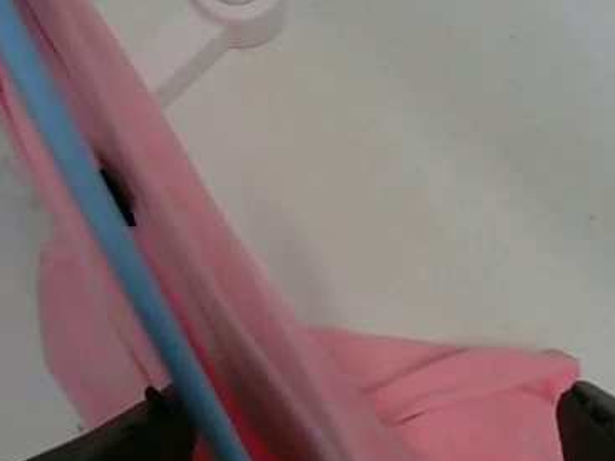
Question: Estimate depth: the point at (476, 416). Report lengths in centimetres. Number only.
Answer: 35

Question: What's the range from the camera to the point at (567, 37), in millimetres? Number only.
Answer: 440

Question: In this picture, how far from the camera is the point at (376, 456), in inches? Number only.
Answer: 13

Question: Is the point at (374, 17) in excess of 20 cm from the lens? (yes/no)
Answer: Yes

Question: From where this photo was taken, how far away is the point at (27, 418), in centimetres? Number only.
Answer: 37

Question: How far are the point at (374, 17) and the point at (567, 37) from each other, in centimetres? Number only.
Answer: 13

